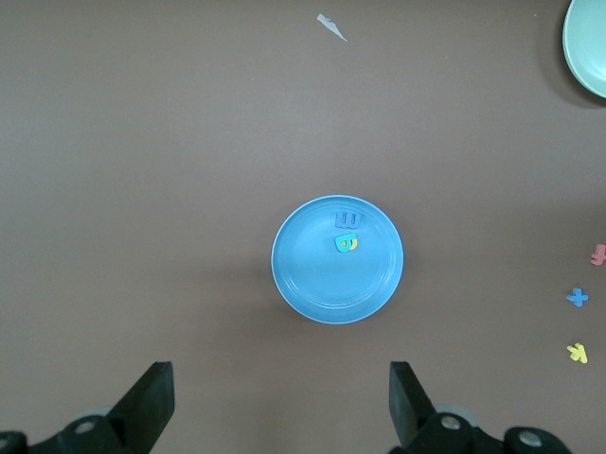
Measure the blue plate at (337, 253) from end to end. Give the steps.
True size ≈ 19.8 cm
Opposite edges: (291, 305), (384, 213)
Size in pixels = √((384 − 291)² + (305 − 213)²) = 131 px
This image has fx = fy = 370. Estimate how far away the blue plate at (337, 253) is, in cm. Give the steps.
Distance = focal length × true size ÷ size in pixels = 370 × 19.8 ÷ 131 = 55.9 cm
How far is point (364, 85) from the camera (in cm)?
54.0
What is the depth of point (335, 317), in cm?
56.9
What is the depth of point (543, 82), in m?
0.54
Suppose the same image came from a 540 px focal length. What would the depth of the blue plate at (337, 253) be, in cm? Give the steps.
Distance = focal length × true size ÷ size in pixels = 540 × 19.8 ÷ 131 = 81.6 cm
